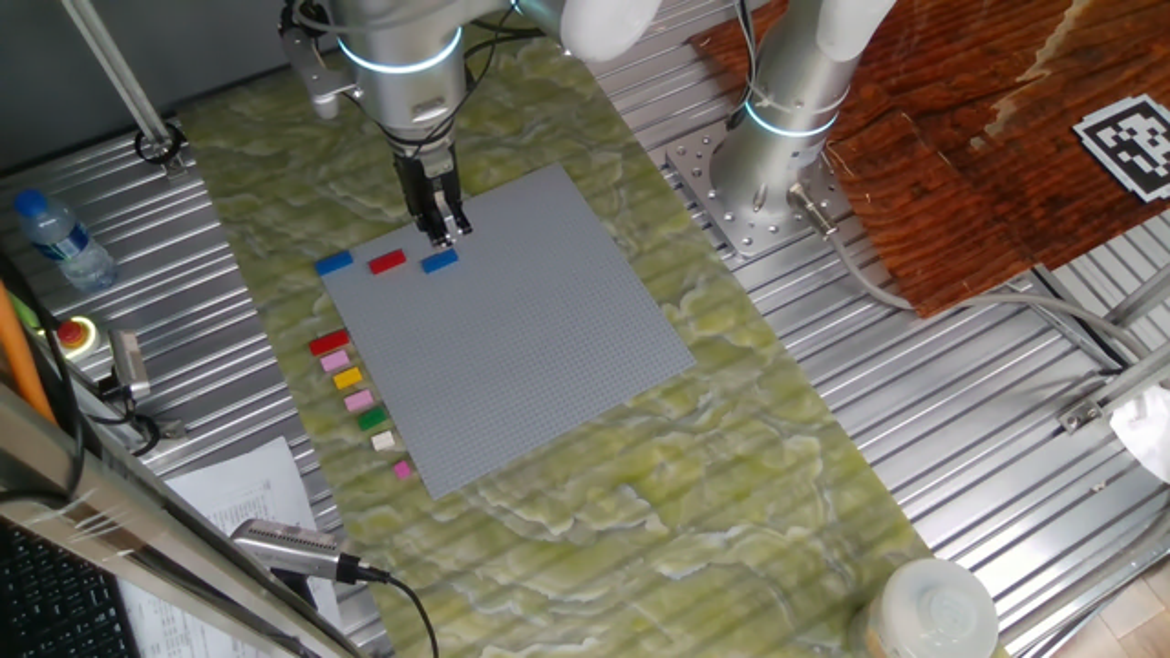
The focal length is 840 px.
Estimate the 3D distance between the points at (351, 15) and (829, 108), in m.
0.634
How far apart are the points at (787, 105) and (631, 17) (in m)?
0.452
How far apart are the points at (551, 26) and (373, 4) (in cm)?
13.2
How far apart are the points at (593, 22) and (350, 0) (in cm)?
18.1
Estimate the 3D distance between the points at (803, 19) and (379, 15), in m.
0.512
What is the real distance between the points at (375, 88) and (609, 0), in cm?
21.7
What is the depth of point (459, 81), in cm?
73.9
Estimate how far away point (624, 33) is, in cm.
65.4
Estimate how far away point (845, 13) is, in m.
0.892
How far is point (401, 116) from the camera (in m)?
0.728
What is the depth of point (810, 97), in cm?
102.2
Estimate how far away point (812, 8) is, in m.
0.908
